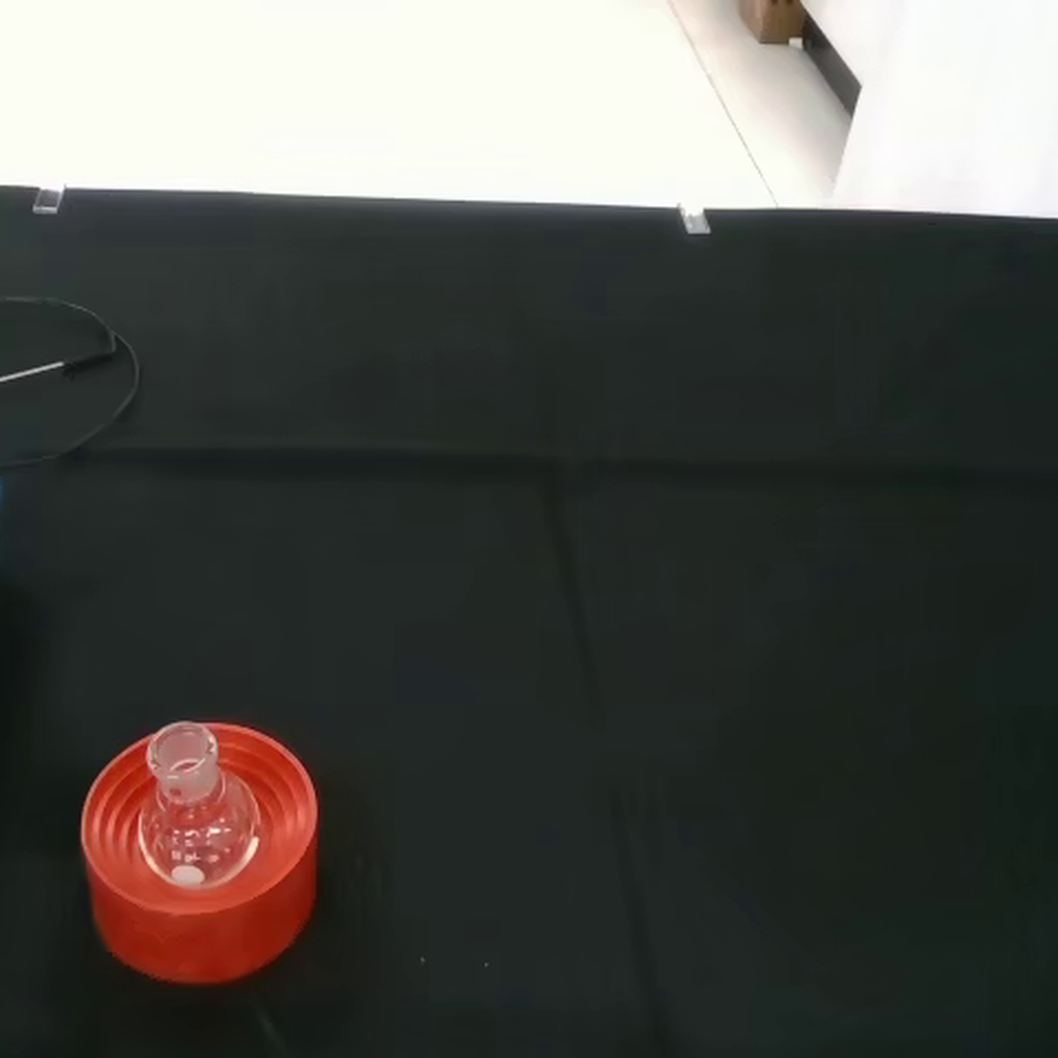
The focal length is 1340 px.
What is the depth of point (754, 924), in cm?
57.4
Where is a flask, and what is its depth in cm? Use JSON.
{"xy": [197, 812], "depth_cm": 52.9}
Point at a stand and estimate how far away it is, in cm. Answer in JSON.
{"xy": [201, 940], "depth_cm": 52.2}
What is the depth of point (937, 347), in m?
0.929
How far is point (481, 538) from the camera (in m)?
0.750
